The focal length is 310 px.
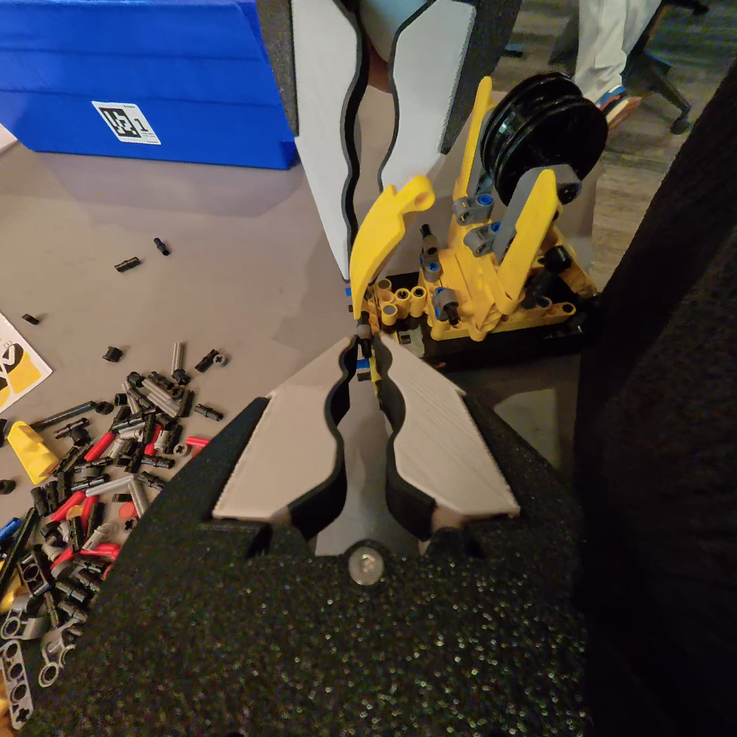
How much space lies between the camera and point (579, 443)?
15.9 cm

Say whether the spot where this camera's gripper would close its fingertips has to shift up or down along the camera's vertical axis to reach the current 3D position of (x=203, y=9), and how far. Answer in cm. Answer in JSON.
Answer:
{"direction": "up", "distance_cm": 19.4}

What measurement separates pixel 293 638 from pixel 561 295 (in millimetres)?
167

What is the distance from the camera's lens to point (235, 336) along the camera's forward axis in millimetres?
201

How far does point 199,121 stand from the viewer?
24.5 cm

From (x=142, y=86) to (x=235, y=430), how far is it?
0.973 ft

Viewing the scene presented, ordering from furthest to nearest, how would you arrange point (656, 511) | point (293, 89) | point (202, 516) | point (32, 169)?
1. point (32, 169)
2. point (293, 89)
3. point (656, 511)
4. point (202, 516)

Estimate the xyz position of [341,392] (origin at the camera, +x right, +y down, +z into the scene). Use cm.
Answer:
(-0.9, 0.8, 10.1)

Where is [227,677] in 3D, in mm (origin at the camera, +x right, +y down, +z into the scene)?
(-18, 40, 41)

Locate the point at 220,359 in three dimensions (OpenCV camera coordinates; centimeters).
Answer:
(-9.2, -0.6, 19.2)

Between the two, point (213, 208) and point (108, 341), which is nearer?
point (108, 341)

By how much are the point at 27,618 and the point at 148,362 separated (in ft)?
0.42

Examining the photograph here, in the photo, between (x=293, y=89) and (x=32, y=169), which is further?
(x=32, y=169)

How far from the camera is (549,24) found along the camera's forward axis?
79.06 inches

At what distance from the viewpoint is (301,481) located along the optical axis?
70mm

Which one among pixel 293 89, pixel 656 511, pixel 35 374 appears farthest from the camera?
pixel 35 374

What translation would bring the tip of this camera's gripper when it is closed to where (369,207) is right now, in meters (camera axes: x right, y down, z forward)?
(0.001, -0.117, 0.099)

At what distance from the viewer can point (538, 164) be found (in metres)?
0.09

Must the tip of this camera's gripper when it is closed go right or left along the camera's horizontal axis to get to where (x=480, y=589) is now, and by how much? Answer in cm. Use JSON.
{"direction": "right", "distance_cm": 1.8}

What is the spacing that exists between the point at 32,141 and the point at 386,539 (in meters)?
0.46

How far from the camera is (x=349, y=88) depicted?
118mm

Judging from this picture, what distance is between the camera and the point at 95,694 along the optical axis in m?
0.04

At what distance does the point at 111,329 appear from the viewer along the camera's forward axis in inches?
8.12

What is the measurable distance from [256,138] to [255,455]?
277mm

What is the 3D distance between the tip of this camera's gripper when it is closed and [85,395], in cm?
17.6

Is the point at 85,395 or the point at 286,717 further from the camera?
the point at 85,395

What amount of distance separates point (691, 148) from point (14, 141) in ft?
1.74
